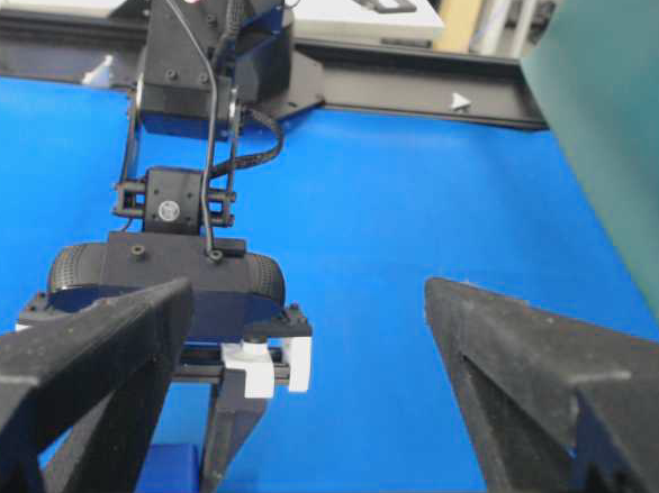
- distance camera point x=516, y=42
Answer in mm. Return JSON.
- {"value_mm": 2072}
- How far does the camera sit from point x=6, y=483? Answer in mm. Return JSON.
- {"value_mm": 80}
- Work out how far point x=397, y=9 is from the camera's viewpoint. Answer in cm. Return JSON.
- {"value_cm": 109.7}
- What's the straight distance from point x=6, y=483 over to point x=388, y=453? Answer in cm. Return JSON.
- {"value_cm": 39.9}
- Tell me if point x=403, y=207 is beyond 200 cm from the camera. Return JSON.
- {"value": false}
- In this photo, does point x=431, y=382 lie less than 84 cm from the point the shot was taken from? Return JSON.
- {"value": true}
